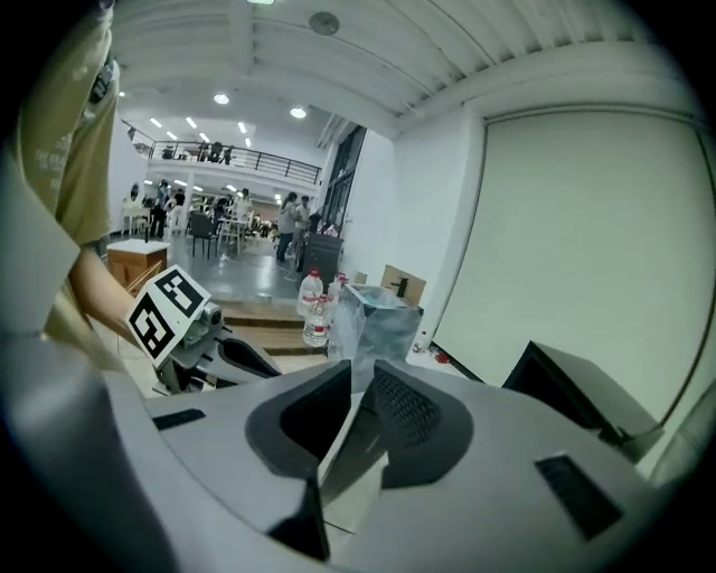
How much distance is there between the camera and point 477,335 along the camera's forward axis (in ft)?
3.573

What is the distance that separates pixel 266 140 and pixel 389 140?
18.493ft

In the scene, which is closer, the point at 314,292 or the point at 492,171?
the point at 492,171

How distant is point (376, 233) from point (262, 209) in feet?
17.424

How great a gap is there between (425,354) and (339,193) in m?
4.748

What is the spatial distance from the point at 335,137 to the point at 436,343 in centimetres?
683.7

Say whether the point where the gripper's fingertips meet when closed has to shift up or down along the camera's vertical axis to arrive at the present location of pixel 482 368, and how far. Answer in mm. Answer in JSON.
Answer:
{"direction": "down", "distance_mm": 597}

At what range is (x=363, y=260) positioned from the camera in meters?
2.396

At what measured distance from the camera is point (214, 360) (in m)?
0.142

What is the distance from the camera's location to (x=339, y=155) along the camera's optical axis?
532.1 centimetres

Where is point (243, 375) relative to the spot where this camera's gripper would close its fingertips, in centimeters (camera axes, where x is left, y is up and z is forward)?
(12.6, -5.5, 4.7)

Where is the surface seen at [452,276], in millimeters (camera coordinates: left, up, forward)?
(-755, 19, 1301)

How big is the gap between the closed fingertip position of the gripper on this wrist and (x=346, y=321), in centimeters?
123.1

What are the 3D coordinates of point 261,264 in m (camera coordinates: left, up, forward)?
(2.078, 0.304, 3.232)

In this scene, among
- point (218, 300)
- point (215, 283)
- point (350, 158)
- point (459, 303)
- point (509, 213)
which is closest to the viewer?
point (509, 213)

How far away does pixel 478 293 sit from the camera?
1131 mm

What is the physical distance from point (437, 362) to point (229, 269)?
337.1 centimetres

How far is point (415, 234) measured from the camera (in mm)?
1515

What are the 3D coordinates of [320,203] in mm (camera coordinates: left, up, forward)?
(1478, 2783, 5806)

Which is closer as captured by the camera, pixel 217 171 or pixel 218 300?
pixel 218 300

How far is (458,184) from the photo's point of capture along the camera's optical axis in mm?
1116

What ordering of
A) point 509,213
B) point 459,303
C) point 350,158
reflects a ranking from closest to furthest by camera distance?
point 509,213 → point 459,303 → point 350,158

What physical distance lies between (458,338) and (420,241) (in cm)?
89.1

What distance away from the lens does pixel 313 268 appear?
2313mm

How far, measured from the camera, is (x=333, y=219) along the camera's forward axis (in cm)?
480.1

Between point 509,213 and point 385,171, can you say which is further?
point 385,171

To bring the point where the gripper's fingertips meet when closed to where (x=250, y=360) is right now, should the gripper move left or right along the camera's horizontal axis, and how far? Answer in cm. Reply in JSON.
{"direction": "left", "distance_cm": 14.6}
